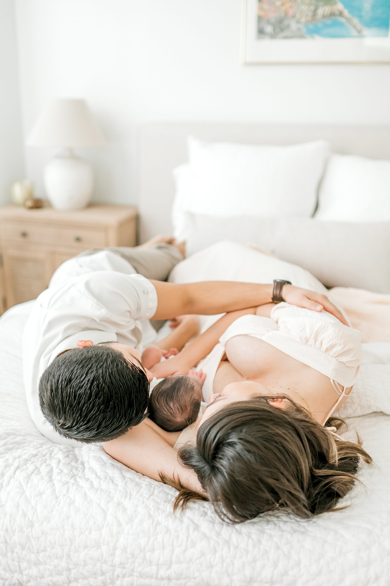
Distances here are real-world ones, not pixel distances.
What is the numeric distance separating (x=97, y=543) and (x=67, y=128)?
2147 millimetres

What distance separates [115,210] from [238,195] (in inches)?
34.2

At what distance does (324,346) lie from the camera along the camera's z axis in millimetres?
1032

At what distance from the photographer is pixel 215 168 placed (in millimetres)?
2172

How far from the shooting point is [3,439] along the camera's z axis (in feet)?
3.13

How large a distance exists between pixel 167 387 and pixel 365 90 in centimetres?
201

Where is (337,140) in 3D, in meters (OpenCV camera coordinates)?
(0.74, -0.79, 2.24)

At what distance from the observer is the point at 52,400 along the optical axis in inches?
33.0

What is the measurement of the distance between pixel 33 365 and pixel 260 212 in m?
1.38

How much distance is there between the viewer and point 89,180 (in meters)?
2.59

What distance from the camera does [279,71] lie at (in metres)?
2.34

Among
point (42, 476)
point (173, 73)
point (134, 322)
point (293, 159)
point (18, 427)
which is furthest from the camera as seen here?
point (173, 73)

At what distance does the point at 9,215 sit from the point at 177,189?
991 mm

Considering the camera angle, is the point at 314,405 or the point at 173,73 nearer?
the point at 314,405

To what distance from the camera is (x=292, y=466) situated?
2.47 ft

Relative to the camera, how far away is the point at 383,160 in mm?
2166

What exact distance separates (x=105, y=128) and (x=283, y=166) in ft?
4.03

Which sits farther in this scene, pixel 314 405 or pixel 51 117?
pixel 51 117

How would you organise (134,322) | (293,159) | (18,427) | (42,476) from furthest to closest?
(293,159), (134,322), (18,427), (42,476)

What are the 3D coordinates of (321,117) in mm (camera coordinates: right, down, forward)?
(684, -952, 2354)

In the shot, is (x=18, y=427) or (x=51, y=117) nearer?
(x=18, y=427)

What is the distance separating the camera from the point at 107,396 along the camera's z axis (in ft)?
2.69

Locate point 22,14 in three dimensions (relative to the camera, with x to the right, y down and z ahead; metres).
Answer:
(-1.04, -1.68, 2.62)
